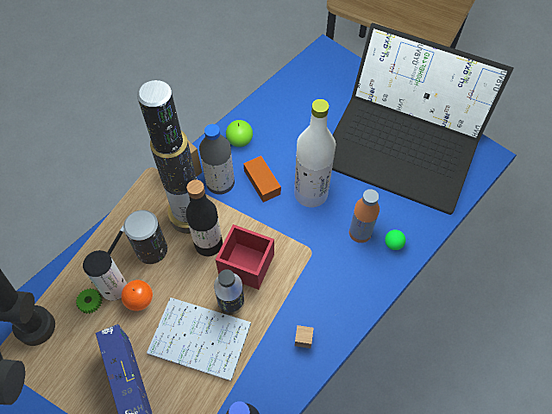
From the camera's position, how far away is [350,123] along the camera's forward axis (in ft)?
4.407

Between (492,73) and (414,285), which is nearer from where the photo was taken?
(492,73)

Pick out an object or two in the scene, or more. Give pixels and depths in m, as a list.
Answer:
- bottle [365,216]: 1.107 m
- ball [395,240]: 1.162 m

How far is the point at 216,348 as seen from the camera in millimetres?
1081

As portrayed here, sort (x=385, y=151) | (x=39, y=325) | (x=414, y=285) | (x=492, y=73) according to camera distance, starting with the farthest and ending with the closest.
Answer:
(x=414, y=285) → (x=385, y=151) → (x=492, y=73) → (x=39, y=325)

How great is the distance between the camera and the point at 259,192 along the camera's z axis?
1.245m

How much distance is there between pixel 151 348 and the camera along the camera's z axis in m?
1.080

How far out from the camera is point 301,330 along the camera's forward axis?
1.077m

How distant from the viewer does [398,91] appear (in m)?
1.323

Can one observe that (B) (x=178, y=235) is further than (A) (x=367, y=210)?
Yes

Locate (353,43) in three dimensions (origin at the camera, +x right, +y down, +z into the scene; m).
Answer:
(0.333, -0.706, 2.437)

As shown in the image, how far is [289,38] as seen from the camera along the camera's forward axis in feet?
8.045

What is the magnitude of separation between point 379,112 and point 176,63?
1.277m

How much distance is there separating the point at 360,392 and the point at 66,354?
958 millimetres

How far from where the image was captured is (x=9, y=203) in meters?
2.045

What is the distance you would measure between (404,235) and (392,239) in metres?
0.060

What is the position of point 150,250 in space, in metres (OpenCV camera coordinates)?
(-0.249, 0.086, 1.120)

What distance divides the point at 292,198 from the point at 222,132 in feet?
0.807
